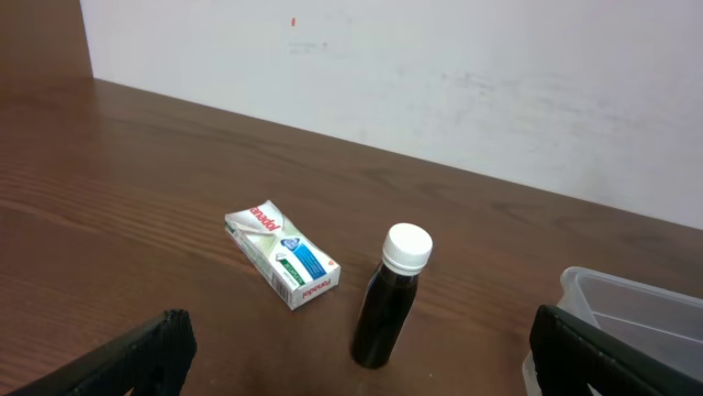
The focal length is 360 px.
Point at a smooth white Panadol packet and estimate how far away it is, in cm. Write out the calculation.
Position in the image: (299, 270)
Edges: (258, 269), (300, 233)
Size in pixels = √((300 − 258)² + (269 − 233)²) = 55 px
Actual size ≈ 4.8 cm
Depth = focal length × actual size ÷ size in pixels = 360 × 4.8 ÷ 55 = 31.4 cm
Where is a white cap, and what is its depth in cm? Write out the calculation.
Position in the image: (409, 241)
Edges: (398, 274), (414, 226)
Size in pixels = √((414 − 398)² + (274 − 226)²) = 51 px
Actual size ≈ 3.3 cm
Depth = focal length × actual size ÷ size in pixels = 360 × 3.3 ÷ 51 = 23.3 cm
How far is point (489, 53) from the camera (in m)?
0.512
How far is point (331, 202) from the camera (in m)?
0.448
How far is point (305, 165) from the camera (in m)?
0.515
